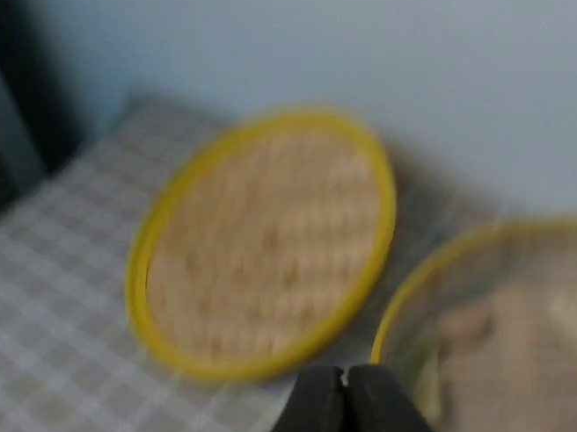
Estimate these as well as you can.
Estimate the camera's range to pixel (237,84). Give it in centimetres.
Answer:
~88.2 cm
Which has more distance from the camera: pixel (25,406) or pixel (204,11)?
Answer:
pixel (204,11)
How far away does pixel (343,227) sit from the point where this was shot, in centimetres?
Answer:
~68.5 cm
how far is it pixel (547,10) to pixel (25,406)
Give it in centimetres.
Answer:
~52.7 cm
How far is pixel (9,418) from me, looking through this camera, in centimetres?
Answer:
~67.7 cm
